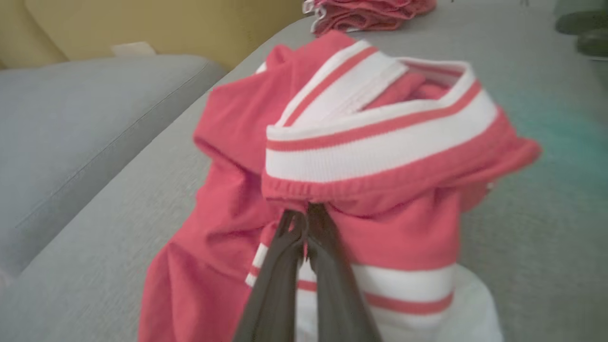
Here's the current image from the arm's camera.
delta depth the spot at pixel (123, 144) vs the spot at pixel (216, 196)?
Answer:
roughly 28.1cm
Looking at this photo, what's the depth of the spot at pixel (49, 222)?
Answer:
roughly 32.9cm
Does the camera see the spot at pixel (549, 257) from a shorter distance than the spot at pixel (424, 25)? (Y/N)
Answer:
Y
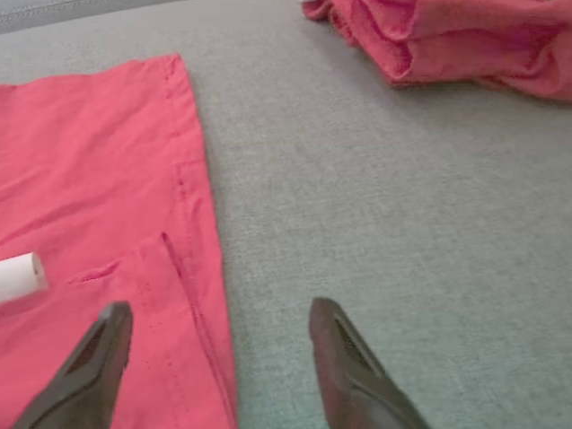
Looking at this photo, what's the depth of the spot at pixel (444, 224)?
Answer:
roughly 19.6cm
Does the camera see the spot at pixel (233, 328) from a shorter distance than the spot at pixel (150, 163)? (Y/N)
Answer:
Y
